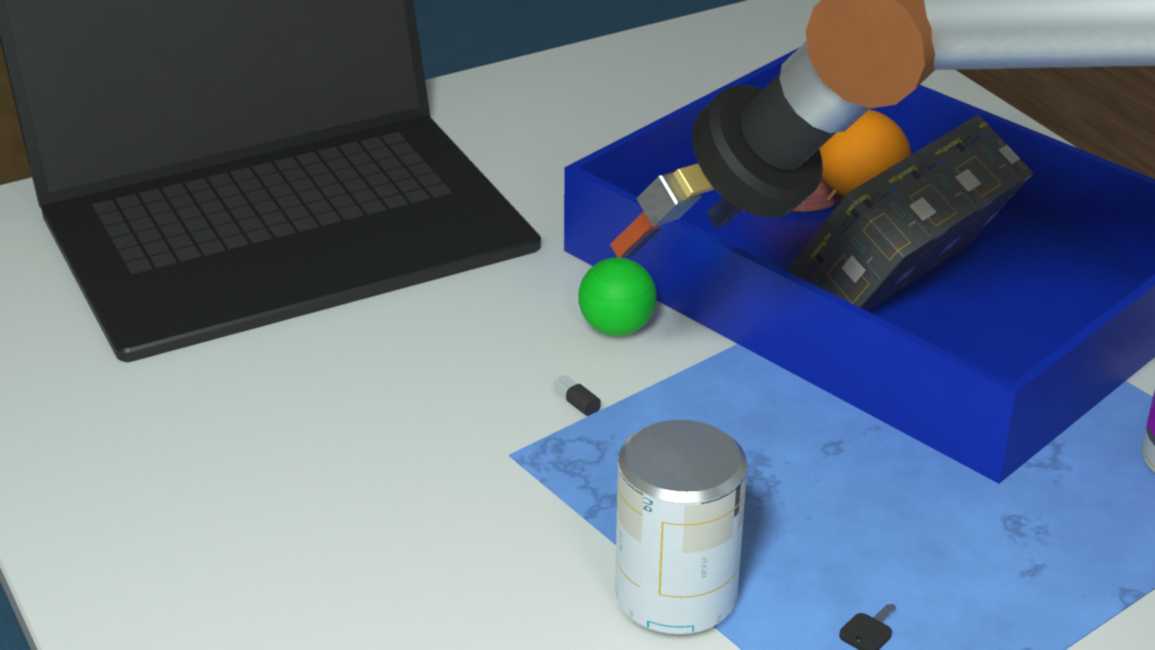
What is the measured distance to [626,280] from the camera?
1.321 metres

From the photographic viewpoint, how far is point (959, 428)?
1223 millimetres

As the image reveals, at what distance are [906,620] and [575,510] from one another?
0.728 ft

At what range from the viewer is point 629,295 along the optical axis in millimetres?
1319

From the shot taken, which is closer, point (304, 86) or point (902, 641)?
point (902, 641)

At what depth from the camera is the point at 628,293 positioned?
4.327 ft

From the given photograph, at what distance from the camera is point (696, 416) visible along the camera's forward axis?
4.181 feet

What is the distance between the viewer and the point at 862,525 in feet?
3.882

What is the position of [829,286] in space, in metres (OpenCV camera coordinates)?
(0.182, -0.028, 1.345)

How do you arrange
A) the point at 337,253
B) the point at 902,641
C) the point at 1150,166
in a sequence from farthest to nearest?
the point at 1150,166, the point at 337,253, the point at 902,641

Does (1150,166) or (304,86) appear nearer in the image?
(304,86)

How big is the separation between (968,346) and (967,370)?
0.147m

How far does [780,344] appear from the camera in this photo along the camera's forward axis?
1.313m

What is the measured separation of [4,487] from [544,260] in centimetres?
44.4

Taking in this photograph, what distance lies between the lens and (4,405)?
128.2 centimetres

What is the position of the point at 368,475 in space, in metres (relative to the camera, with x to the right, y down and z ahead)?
(-0.138, 0.099, 1.223)

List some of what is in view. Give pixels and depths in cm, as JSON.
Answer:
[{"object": "can", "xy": [679, 525], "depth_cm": 104.8}, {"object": "key", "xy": [868, 629], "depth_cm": 110.2}]

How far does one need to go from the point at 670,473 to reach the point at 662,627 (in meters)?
0.103
